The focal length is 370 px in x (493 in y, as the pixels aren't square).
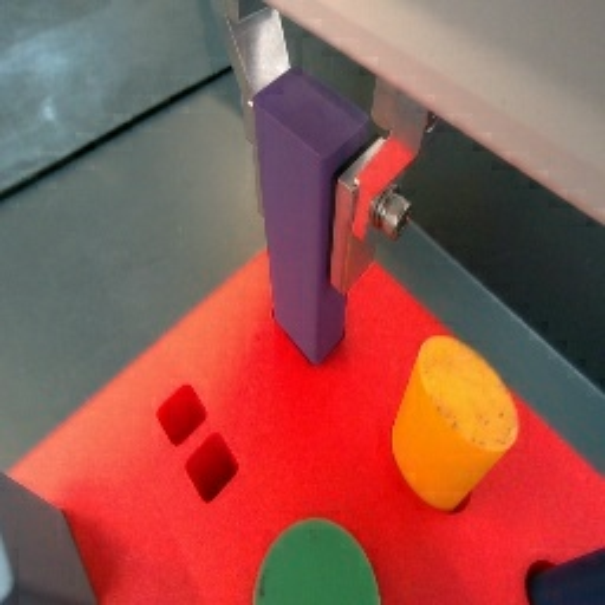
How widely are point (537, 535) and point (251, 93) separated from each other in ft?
0.545

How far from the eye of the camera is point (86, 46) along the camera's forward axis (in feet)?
1.135

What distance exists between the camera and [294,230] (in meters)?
0.142

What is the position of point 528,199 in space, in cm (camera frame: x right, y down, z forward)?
(14.2, -4.7, 22.4)

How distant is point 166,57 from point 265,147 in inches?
12.33

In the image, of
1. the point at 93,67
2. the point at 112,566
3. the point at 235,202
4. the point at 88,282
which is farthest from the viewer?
the point at 93,67

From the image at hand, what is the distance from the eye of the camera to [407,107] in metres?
0.098

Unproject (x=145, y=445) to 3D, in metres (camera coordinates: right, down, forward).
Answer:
(-0.068, 0.048, 0.165)

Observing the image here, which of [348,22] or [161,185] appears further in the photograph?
[161,185]

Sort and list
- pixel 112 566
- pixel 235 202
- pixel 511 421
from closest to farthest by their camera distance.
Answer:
pixel 511 421, pixel 112 566, pixel 235 202

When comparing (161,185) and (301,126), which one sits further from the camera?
(161,185)

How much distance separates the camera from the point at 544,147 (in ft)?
0.198

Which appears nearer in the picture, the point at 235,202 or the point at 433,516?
the point at 433,516

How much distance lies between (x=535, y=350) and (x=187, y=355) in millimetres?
215

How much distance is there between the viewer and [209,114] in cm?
37.0

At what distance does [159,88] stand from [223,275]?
19.8cm

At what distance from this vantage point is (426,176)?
0.271 m

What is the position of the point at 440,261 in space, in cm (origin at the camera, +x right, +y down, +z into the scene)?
(10.7, -2.3, 27.2)

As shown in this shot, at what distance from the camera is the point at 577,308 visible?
220mm

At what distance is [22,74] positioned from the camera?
325 mm

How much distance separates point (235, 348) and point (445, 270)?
0.166m

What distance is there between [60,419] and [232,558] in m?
0.149

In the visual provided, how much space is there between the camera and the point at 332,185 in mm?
121
